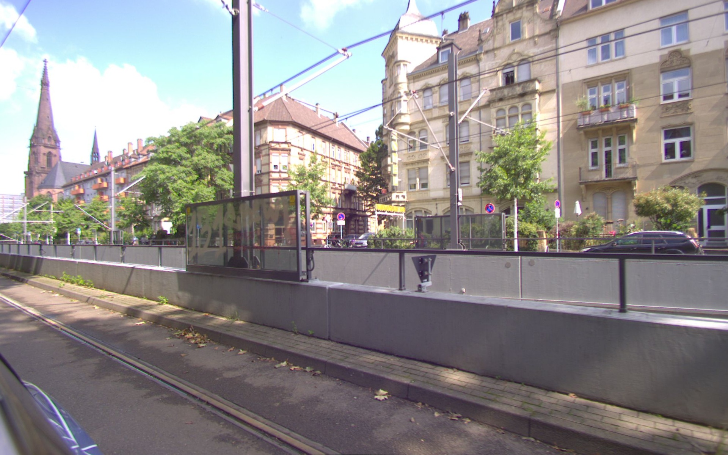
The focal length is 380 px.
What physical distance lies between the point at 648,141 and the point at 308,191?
27477 millimetres

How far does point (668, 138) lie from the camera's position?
24023 millimetres

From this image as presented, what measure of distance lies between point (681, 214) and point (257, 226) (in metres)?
22.0

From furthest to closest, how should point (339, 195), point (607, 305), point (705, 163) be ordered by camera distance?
point (339, 195) > point (705, 163) > point (607, 305)

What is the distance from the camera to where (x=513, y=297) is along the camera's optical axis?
10.9 meters

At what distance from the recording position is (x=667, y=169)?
23.5m

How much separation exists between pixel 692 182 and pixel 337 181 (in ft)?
144

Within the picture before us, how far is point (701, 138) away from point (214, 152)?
54.2 metres

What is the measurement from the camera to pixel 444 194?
32821 mm

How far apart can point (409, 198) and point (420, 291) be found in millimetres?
22932

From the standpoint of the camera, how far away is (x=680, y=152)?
2332cm

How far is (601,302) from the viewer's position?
9.58 metres

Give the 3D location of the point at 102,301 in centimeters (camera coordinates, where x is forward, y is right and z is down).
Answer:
(800, -541, 155)

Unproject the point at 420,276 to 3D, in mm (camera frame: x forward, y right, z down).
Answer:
(12788, 2093, 1638)

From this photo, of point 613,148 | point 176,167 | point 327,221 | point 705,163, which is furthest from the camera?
point 176,167

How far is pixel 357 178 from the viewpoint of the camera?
5482 cm

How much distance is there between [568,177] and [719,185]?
7.89m

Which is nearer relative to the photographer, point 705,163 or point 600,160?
point 705,163

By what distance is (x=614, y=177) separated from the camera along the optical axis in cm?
2938

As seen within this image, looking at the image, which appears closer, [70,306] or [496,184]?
[70,306]

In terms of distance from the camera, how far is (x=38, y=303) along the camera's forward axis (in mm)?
8756

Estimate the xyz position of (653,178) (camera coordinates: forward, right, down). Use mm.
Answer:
(23921, 18631, -2935)
